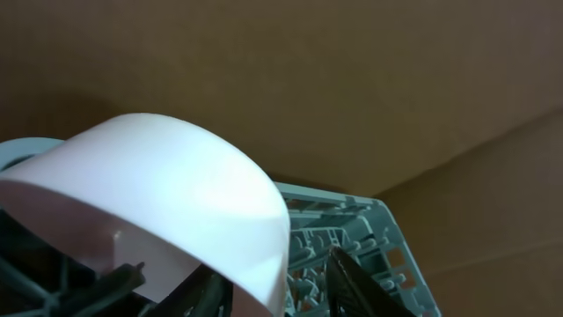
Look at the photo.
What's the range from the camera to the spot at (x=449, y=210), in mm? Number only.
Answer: 544
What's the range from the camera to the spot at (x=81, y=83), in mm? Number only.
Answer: 175
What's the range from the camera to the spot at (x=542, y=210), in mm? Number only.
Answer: 466
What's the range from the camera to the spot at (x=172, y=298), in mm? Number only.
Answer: 61
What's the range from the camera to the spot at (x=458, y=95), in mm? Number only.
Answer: 348
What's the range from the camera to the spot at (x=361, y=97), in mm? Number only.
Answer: 291
